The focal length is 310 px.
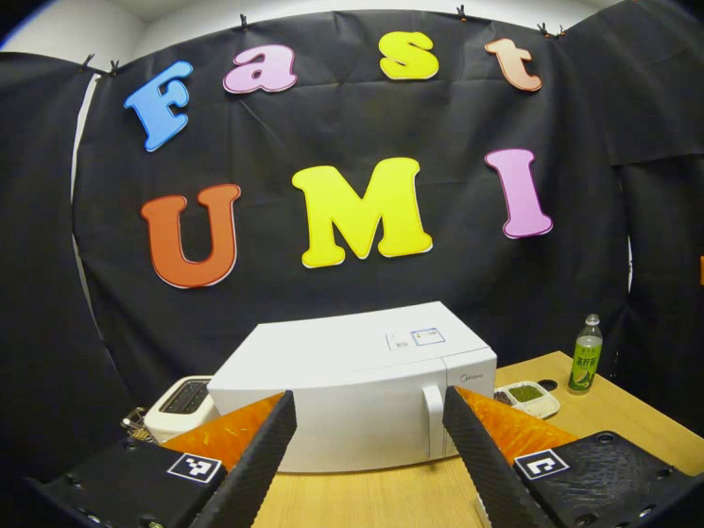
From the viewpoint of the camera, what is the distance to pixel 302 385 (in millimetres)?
326

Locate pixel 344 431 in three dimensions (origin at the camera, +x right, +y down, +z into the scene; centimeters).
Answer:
(-1.4, 24.8, 33.9)

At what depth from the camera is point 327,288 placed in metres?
0.74

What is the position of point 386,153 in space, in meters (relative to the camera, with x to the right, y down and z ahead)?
(0.085, -0.319, 0.716)

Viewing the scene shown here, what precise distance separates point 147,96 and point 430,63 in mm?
853

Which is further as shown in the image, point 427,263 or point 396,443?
point 427,263

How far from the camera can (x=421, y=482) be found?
337 mm

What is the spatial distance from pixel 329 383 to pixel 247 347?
0.634ft

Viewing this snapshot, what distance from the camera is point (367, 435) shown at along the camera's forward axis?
34.2 centimetres

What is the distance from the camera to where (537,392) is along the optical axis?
478mm

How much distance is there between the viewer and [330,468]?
0.36m

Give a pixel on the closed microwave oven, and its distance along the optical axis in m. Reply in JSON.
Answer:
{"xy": [352, 383], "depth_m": 0.326}

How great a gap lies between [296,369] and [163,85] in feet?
3.10

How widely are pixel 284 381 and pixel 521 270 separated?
2.211ft

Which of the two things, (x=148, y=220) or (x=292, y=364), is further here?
(x=148, y=220)

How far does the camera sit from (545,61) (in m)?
0.64

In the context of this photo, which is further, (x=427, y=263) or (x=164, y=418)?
(x=427, y=263)

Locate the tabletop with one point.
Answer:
(376, 516)

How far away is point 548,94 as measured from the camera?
650 mm
